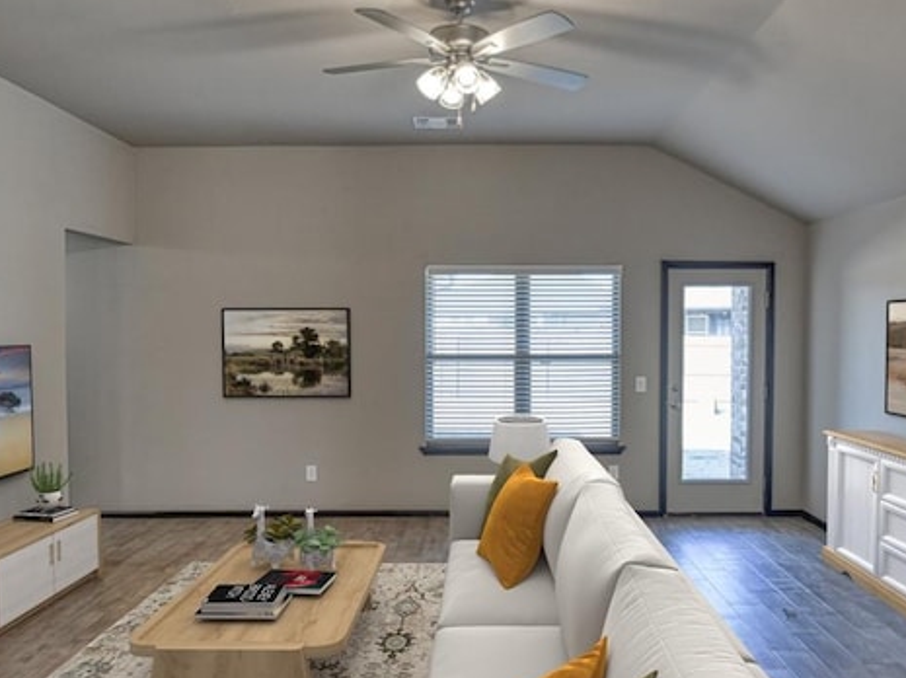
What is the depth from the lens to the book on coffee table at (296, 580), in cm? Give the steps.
Opposite edges: (258, 580), (332, 584)
True span across the line of sight ≈ 33.1 cm
Span in the image = √((332 − 258)² + (584 − 580)²) = 74 px
Focal length ≈ 610 px
Depth = focal length × true span ÷ span in the image = 610 × 33.1 ÷ 74 = 272.9 cm
